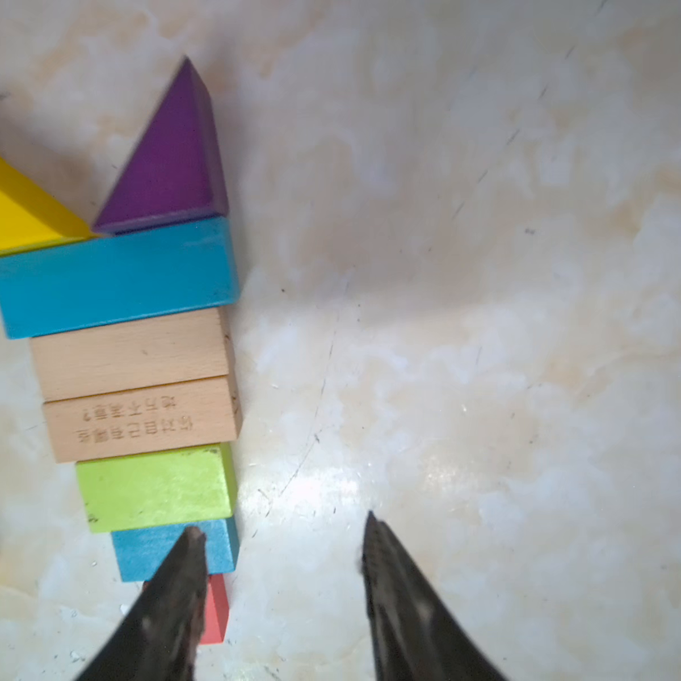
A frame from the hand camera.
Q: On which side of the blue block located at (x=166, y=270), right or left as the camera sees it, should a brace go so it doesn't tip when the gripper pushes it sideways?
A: left
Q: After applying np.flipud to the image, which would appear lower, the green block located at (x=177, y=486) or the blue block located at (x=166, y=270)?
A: the blue block
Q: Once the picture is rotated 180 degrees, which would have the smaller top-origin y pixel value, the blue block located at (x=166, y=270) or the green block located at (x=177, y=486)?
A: the green block
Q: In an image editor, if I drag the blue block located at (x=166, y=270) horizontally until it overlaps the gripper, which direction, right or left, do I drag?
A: right
